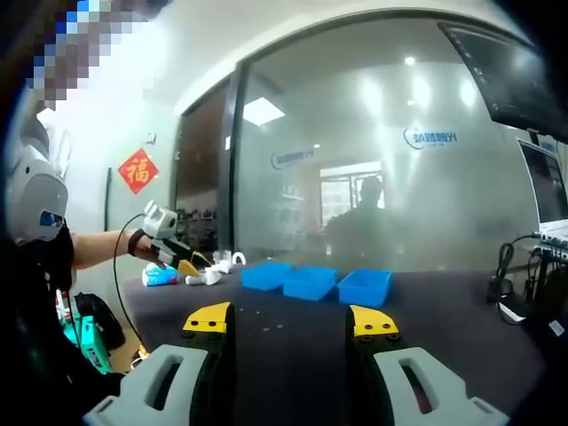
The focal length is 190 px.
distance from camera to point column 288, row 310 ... 0.400 m
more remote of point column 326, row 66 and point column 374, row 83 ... point column 326, row 66
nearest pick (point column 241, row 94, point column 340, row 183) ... point column 340, row 183
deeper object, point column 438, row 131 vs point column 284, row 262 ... point column 284, row 262
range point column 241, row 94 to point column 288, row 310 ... 1.323 m
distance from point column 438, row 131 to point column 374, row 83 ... 0.368 m
